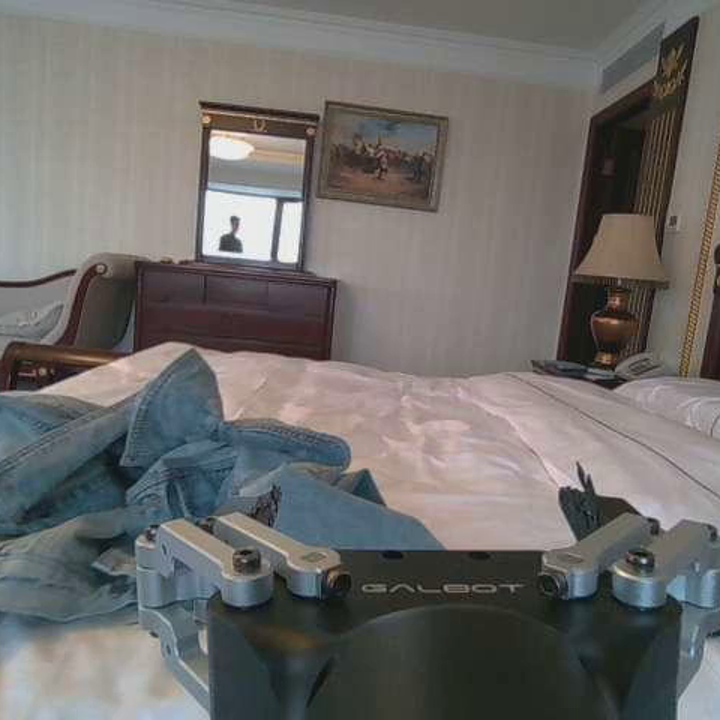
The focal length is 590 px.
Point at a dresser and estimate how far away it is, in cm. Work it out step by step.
Pixel: (209, 306)
Edge pixels: (137, 304), (332, 315)
Span in pixels = √((332 - 137)² + (315 - 304)²) = 195 px
Physical span ≈ 112.8 cm
Depth = focal length × physical span / span in pixels = 590 × 112.8 / 195 = 341.3 cm
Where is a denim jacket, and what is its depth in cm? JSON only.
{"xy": [42, 486], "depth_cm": 58.8}
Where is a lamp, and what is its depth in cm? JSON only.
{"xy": [621, 254], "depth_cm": 264.3}
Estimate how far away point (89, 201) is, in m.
3.74
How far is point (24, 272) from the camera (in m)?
3.76
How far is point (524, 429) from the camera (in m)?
1.28
